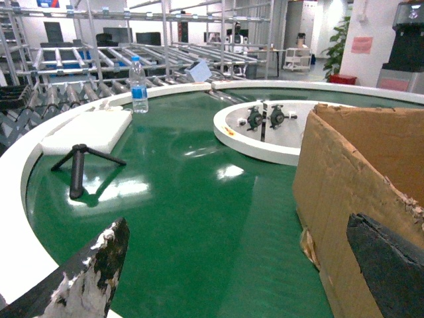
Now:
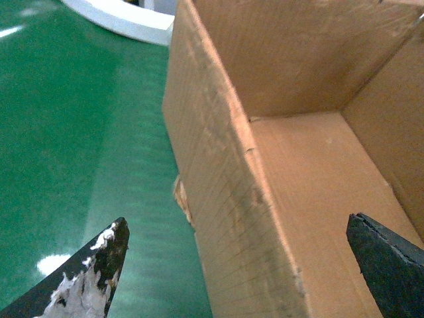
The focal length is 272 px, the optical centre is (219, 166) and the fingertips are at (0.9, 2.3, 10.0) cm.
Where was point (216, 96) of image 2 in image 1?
[333, 143]
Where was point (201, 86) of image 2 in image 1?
[324, 147]
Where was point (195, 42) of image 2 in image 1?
[319, 128]
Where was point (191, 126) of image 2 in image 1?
[318, 175]
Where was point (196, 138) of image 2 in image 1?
[321, 180]
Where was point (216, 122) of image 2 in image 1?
[334, 157]
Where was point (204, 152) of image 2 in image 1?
[327, 182]
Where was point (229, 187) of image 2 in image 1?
[346, 184]
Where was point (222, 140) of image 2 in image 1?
[338, 161]
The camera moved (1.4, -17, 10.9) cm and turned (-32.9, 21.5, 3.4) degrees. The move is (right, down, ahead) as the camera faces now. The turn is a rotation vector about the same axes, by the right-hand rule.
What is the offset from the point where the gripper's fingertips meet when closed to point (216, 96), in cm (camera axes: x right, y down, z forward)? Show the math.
In image 1: (333, 143)
Lens distortion: small
Without the rotation = (333, 143) rotated by (32.9, -21.5, -3.4) degrees = (229, -40)
Shift in y = -40 - 96 = -136 px
Pixels from centre = -40 - 166 = -206 px
Depth = (focal length * move down - pixels from centre * move ahead) / shift = (272 * (-17) - (-206) * 10.9) / (-136) = (-4624 - (-2245.4)) / (-136) = -2378.6 / (-136) = 17.5 cm
Right of the camera = (x - centre x) * depth / focal length = (216 - 219) * 17.5 / 272 = -0.2 cm
Down from the camera = (y - centre y) * depth / focal length = (96 - 166) * 17.5 / 272 = -4.5 cm
Offset = (right, down, depth) - fingertips = (-0.2, -4.5, 17.5) - (0.9, 2.3, 10.0) = (-1.1, -6.8, 7.5) cm
If I closed now, would that point be between the fingertips? no
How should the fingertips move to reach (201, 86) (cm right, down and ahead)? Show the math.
In image 1: (324, 147)
Lens distortion: small
Without the rotation = (324, 147) rotated by (32.9, -21.5, -3.4) degrees = (219, -35)
Shift in y = -35 - 86 = -121 px
Pixels from centre = -35 - 166 = -201 px
Depth = (focal length * move down - pixels from centre * move ahead) / shift = (272 * (-17) - (-201) * 10.9) / (-121) = (-4624 - (-2190.9)) / (-121) = -2433.1 / (-121) = 20.1 cm
Right of the camera = (x - centre x) * depth / focal length = (201 - 219) * 20.1 / 272 = -1.3 cm
Down from the camera = (y - centre y) * depth / focal length = (86 - 166) * 20.1 / 272 = -5.9 cm
Offset = (right, down, depth) - fingertips = (-1.3, -5.9, 20.1) - (0.9, 2.3, 10.0) = (-2.2, -8.2, 10.1) cm
If I closed now, would that point be between the fingertips? no
